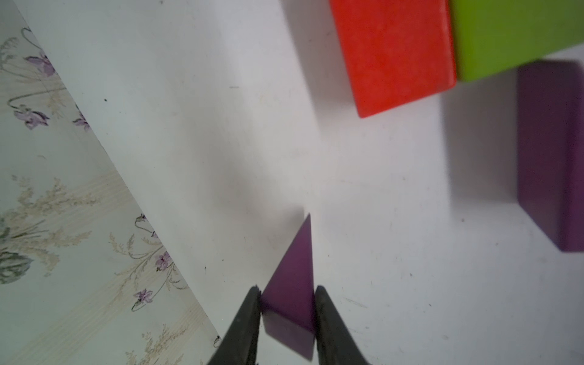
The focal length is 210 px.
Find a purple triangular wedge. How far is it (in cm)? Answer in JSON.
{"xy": [289, 313], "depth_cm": 7.8}
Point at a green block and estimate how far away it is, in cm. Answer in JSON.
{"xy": [505, 32], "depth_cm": 5.2}
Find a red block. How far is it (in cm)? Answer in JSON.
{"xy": [394, 34], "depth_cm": 6.1}
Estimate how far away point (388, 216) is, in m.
0.117
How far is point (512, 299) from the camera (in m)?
0.110
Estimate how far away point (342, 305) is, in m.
0.169
